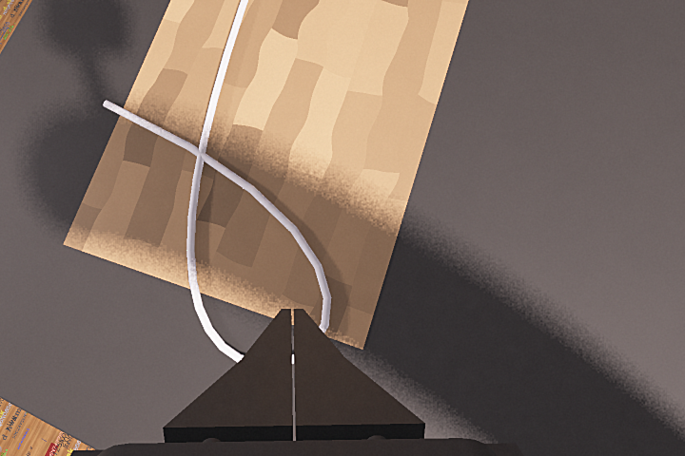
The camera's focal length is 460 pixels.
### Relative to the gripper's current aim, how far over and up or down is the spot at (32, 40)? (in mm)
Left 241 millimeters, up 117 millimeters

### What's the lateral misalignment of the spot at (117, 391) relative to the jaws? (in mm)
Left 132 millimeters

### Q: lateral offset of the spot at (110, 225) from the end effector's fingertips. (in mm)
Left 149 millimeters

### Still short of the spot at (117, 391) after the jaws advance 100 millimeters straight ahead? Write 1 for yes and 0 for no.
1

### How far does the hand need to go straight ahead to be even with the spot at (110, 225)? (in mm)
Approx. 218 millimeters

### Would a 170 millimeters advance of the TCP along its approach vector fall short of the spot at (32, 40)? Write 1 for yes and 0 for no.
1

